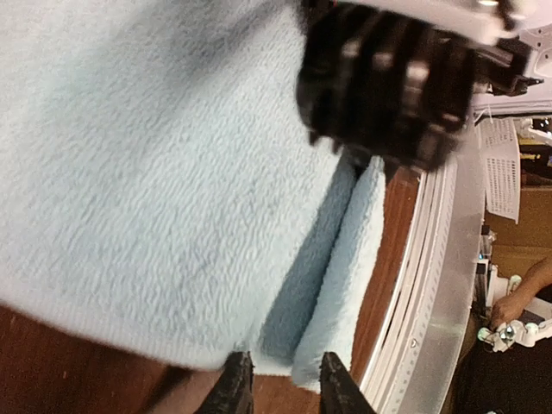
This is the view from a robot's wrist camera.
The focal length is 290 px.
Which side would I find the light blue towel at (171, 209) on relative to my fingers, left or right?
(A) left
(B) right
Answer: A
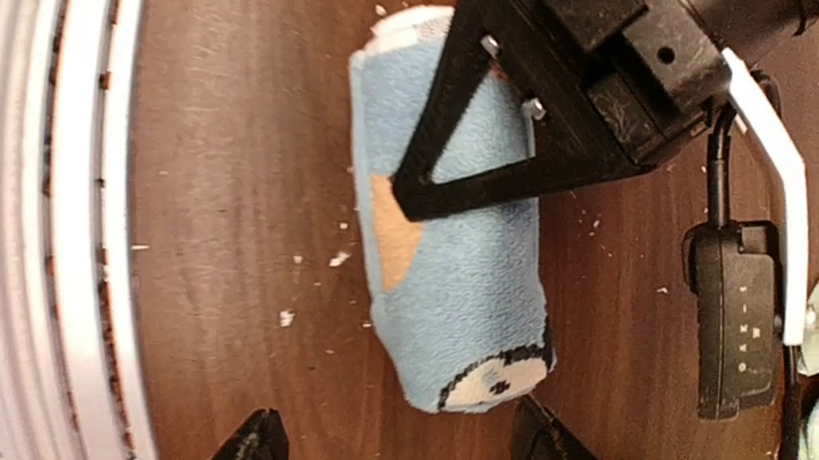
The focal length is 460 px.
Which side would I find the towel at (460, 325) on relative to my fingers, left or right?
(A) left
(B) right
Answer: B
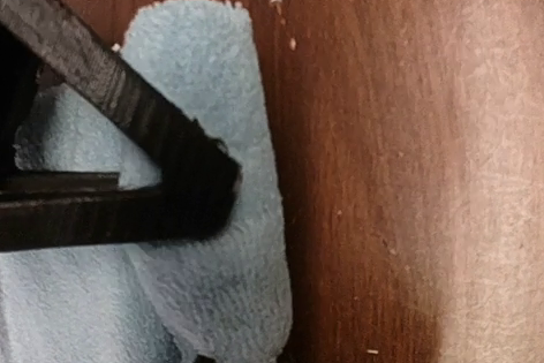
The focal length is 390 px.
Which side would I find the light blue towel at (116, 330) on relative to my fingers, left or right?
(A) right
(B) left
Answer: B
